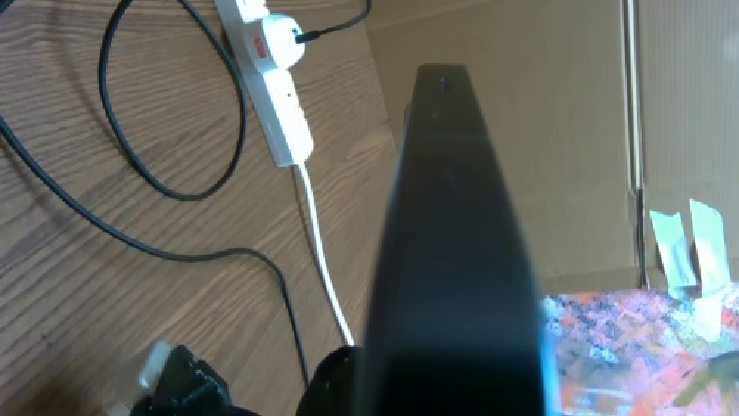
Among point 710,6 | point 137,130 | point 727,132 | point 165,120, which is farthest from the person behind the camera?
point 727,132

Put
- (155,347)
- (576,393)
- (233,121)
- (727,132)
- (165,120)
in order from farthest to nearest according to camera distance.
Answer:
(576,393), (727,132), (233,121), (165,120), (155,347)

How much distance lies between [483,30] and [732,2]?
1.269 feet

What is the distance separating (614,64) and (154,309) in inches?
31.13

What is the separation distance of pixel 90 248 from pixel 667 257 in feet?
3.164

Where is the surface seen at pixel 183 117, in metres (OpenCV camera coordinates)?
(-0.155, -0.076, 0.419)

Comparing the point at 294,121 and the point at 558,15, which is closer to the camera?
the point at 294,121

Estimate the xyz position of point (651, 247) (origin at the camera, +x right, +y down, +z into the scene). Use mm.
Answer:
(555, 77, 901)

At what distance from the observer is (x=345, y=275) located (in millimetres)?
668

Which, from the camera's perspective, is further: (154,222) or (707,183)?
(707,183)

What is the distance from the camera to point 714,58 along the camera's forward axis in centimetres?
75.0

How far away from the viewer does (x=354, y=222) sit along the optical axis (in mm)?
721

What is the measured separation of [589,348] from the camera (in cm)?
103.5

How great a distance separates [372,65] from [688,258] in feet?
2.344

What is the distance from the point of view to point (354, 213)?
72.5 centimetres

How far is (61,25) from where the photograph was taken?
1.078ft

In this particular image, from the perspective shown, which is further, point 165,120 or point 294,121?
point 294,121

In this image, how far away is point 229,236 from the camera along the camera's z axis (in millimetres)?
452

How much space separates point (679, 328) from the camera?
954 millimetres

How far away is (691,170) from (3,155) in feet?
3.131

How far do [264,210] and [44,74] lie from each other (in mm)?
232

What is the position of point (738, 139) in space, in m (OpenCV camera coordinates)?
(0.637, -0.119, 0.782)

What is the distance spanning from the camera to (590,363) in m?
1.050
